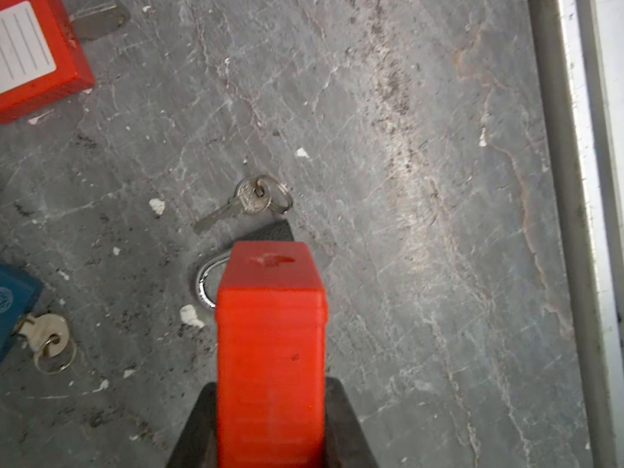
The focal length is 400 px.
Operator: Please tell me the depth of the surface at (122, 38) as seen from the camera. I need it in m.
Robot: 0.163 m
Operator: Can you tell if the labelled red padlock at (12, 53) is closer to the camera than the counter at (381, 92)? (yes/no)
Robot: yes
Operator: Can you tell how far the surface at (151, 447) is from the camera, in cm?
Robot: 19.8 cm
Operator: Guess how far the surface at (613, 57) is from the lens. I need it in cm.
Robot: 20.8 cm
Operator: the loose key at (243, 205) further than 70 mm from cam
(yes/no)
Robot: yes
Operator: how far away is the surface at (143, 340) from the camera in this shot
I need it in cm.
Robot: 18.8 cm
